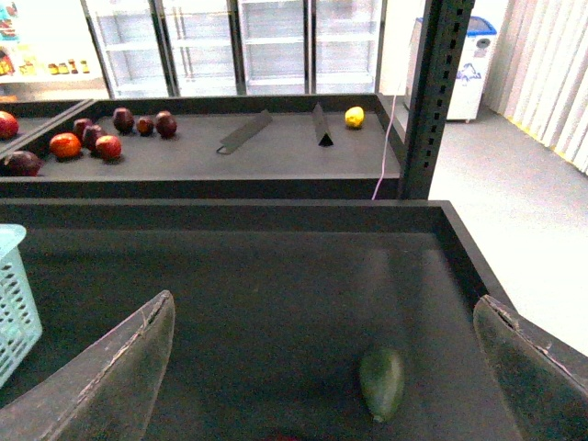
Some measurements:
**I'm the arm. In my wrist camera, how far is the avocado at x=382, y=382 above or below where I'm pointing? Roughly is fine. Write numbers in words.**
Down by three hundred thirty-six millimetres.

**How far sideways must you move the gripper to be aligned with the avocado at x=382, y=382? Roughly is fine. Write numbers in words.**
Right by one hundred three millimetres.

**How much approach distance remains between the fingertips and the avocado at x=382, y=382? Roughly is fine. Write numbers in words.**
Two hundred twenty-five millimetres.

